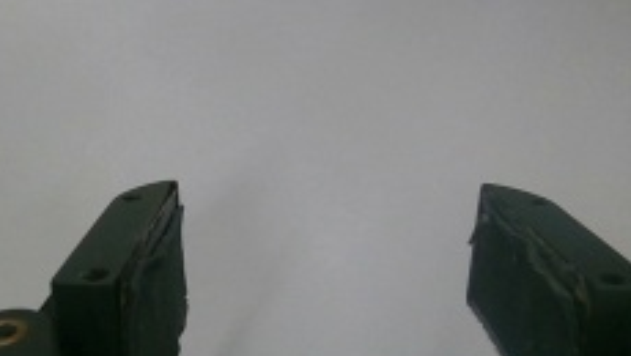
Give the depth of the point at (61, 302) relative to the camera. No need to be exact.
0.07 m.
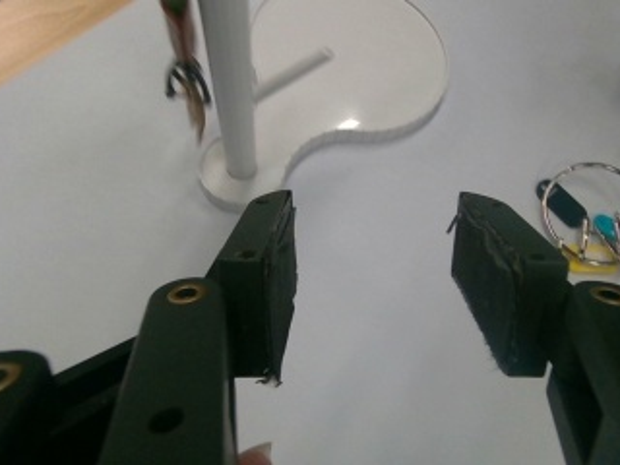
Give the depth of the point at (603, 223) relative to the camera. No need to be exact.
0.32 m.
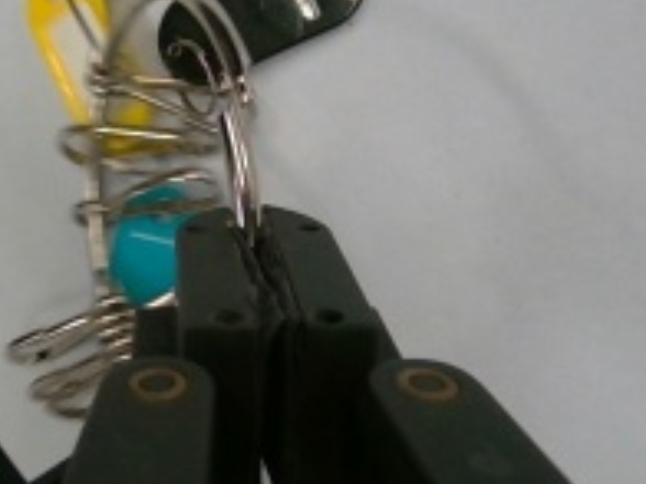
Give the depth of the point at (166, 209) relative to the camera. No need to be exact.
0.15 m.
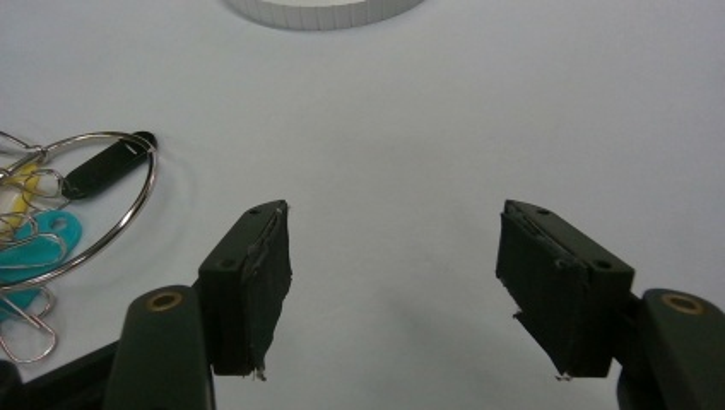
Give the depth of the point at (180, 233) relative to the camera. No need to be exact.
0.16 m.
